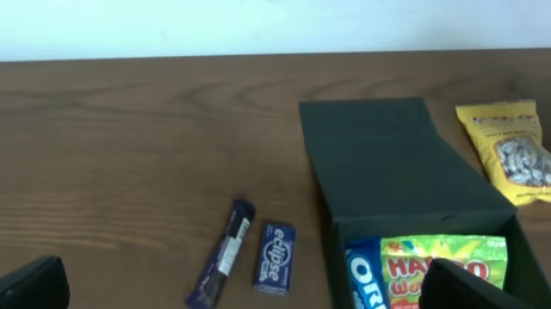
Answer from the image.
Should a person facing the camera turn left to look at the blue Oreo packet at (361, 249)?
=> yes
Which way, right or left, should you tell someone standing in front of the camera and facing it to turn so the blue Oreo packet at (361, 249) is straight ahead?
=> left
